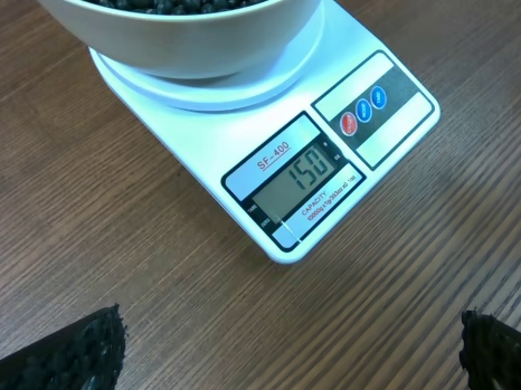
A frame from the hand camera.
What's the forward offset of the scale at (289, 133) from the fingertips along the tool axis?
The forward offset of the scale at (289, 133) from the gripper's fingertips along the gripper's pointing direction is 13.9 centimetres.
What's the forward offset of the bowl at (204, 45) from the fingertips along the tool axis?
The forward offset of the bowl at (204, 45) from the gripper's fingertips along the gripper's pointing direction is 8.9 centimetres.
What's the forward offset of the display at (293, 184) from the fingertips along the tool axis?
The forward offset of the display at (293, 184) from the gripper's fingertips along the gripper's pointing direction is 12.0 centimetres.
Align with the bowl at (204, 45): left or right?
To line up with the bowl at (204, 45), the gripper must shift left.
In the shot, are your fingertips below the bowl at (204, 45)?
Yes.
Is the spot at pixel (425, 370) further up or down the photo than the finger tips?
The spot at pixel (425, 370) is further down in the photo.
